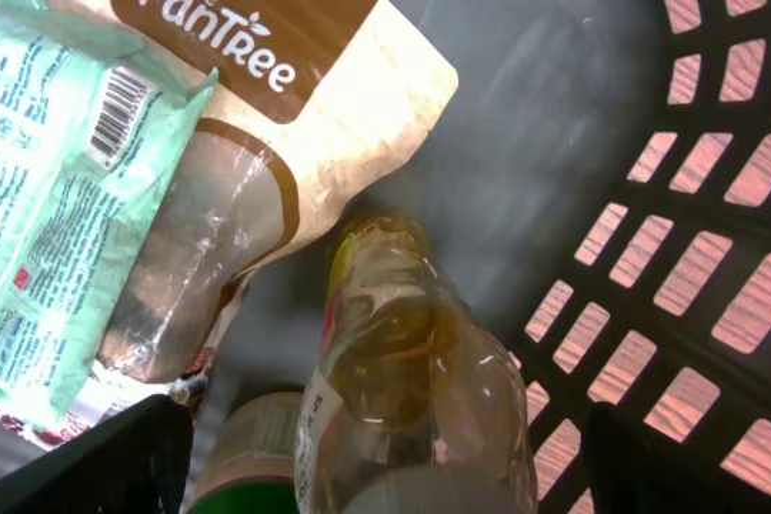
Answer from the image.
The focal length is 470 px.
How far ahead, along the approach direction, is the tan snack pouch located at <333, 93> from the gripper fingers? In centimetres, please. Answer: Roughly 9.5 cm ahead of the tips.
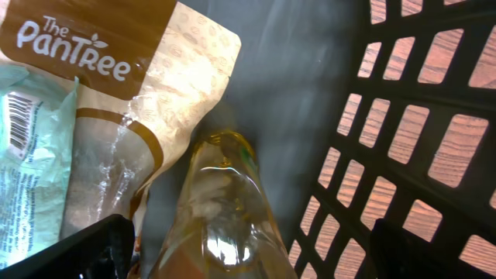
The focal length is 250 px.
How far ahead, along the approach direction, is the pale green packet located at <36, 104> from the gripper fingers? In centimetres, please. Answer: Roughly 3.7 cm ahead of the tips.
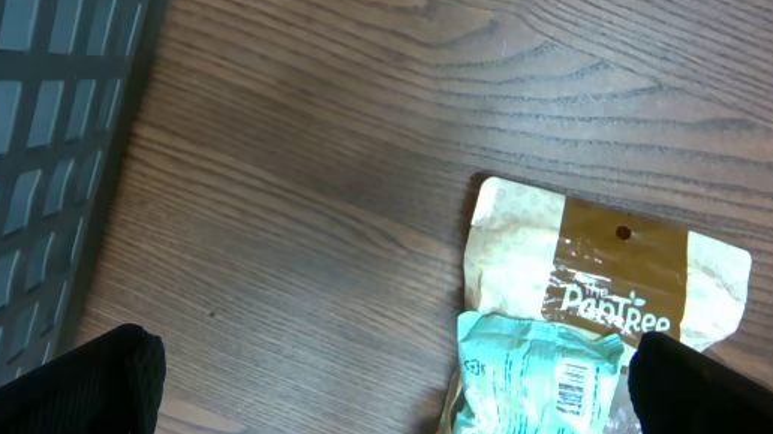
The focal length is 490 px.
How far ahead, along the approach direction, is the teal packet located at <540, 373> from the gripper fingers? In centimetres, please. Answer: Roughly 10.1 cm ahead of the tips.
